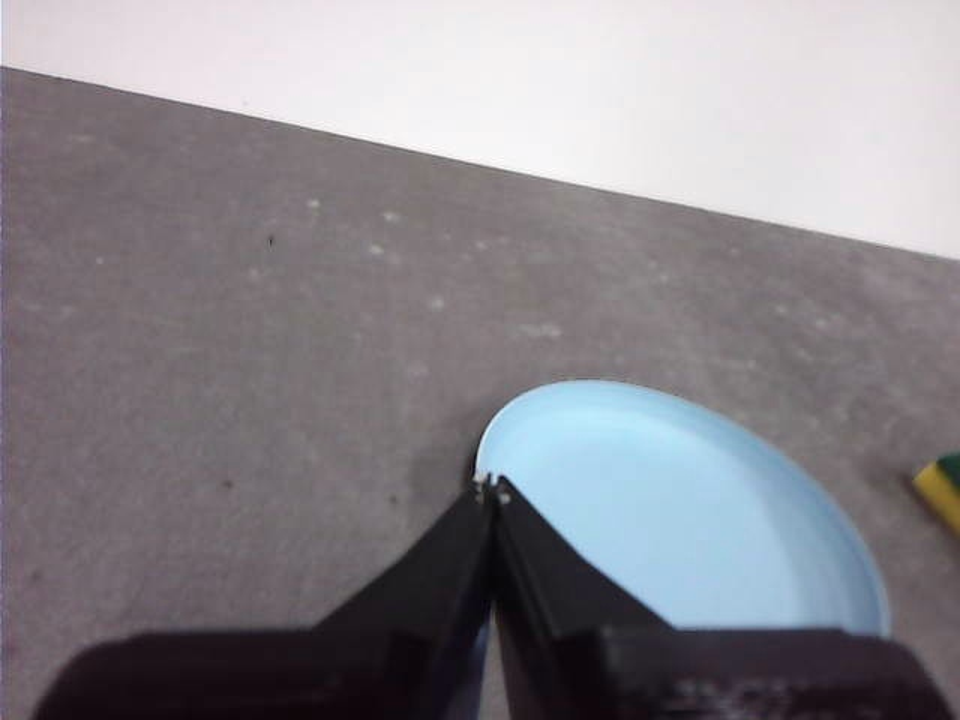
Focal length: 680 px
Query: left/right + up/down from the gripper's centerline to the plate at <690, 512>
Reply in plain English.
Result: 4.2 inches right and 5.2 inches down in the end effector's frame.
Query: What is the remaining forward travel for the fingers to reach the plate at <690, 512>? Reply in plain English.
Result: The plate at <690, 512>: 7.8 inches.
